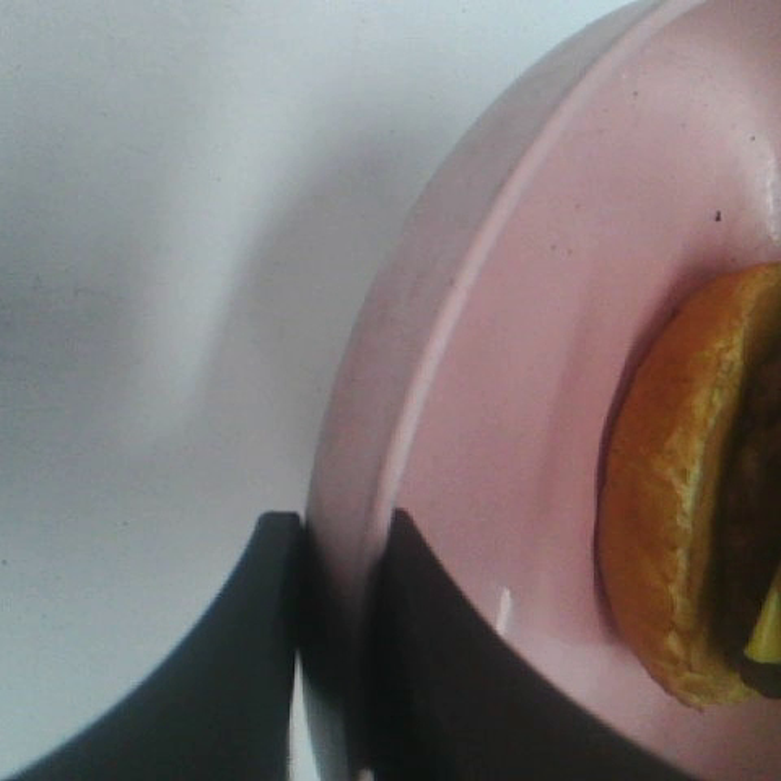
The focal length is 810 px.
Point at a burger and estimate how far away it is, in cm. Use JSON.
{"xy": [721, 521], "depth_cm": 15.1}
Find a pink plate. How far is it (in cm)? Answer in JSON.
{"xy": [667, 153], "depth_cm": 15.0}
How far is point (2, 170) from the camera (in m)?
0.182
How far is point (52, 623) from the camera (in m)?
0.195
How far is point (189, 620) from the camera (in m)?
0.217
